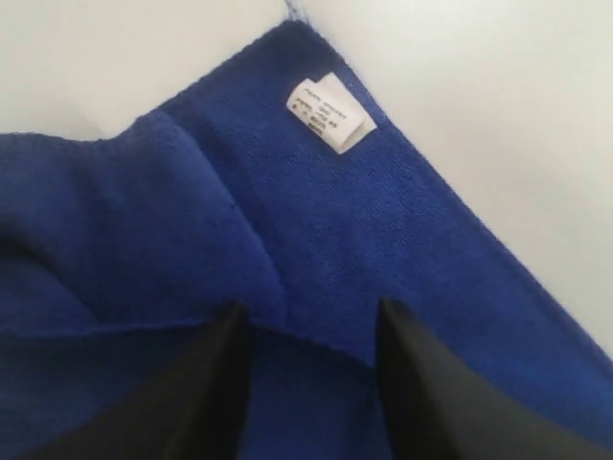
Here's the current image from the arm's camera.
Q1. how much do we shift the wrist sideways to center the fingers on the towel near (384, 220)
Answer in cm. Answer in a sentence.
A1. With respect to the gripper tips, the lateral displacement of the towel near (384, 220) is 2.3 cm to the right.

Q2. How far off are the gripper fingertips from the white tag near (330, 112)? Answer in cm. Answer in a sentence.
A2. The white tag near (330, 112) lies roughly 7.0 cm from the fingertips.

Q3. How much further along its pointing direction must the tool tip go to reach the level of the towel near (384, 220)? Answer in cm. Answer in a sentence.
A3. Along the gripper's pointing direction, the towel near (384, 220) lies ahead of the fingertips by 3.2 cm.

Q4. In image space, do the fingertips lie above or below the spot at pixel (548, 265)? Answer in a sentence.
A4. The fingertips appear below the spot at pixel (548, 265) in the photo.

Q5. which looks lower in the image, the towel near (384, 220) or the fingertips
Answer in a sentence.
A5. The fingertips are lower in the image.

